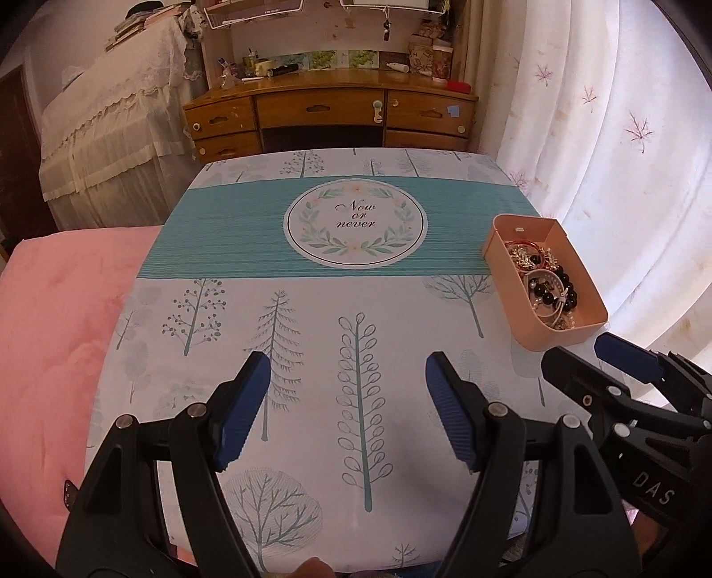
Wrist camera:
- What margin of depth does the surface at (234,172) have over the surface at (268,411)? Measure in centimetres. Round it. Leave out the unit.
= 28
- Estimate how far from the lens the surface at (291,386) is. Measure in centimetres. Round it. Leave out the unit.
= 24
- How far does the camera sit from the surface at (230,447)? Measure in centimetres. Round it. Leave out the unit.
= 7
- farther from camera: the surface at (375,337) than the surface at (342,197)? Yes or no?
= No
